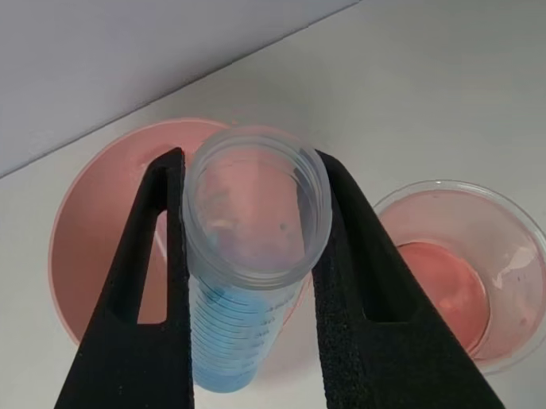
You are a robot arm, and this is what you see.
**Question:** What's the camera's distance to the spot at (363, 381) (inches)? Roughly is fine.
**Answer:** 3

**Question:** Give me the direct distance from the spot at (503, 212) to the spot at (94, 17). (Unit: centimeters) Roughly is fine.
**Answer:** 24

